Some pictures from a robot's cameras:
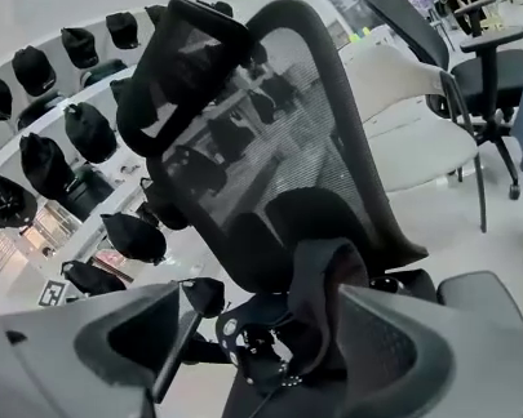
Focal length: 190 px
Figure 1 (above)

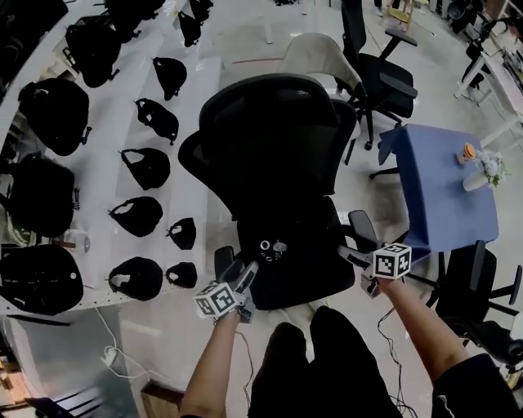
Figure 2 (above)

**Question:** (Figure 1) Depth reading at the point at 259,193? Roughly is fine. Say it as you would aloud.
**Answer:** three hundred eighty-two millimetres

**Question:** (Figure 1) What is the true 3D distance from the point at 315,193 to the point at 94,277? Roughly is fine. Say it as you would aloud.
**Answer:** six hundred sixty-three millimetres

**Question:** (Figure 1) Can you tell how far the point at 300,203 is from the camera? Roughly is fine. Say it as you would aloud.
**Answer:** three hundred fifty-four millimetres

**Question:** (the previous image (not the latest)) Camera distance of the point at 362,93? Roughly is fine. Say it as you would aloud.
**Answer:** seven hundred eighty-seven millimetres

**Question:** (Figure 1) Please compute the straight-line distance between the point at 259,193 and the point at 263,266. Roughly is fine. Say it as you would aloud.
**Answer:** one hundred ninety-three millimetres

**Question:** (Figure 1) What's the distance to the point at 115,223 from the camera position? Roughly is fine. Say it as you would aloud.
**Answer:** five hundred forty-four millimetres

